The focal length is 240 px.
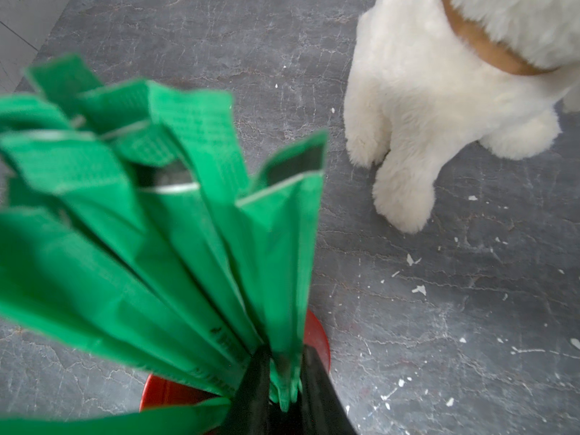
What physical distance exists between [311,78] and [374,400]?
0.296m

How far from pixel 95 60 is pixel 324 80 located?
327 mm

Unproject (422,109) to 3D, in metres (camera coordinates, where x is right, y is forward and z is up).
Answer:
(0.082, 0.152, 0.062)

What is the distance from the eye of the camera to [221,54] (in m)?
0.300

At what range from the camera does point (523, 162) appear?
0.216 m

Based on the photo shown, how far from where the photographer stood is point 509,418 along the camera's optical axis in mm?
183

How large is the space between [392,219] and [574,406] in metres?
0.175

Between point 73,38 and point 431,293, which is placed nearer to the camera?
point 431,293

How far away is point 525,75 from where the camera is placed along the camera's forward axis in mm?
121

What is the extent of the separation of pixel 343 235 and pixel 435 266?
0.082 metres

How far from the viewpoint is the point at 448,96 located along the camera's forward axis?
5.48 inches

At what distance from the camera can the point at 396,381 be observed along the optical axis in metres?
0.200

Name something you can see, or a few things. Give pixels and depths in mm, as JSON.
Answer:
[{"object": "white plush dog", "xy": [442, 113], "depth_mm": 145}, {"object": "red can", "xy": [164, 395], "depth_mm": 128}]

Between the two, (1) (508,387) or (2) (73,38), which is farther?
(2) (73,38)

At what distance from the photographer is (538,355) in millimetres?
187

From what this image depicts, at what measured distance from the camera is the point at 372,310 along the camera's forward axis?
0.214 meters

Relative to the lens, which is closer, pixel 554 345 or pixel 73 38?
pixel 554 345

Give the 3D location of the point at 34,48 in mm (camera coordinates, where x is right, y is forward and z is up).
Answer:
(-394, 373, 244)
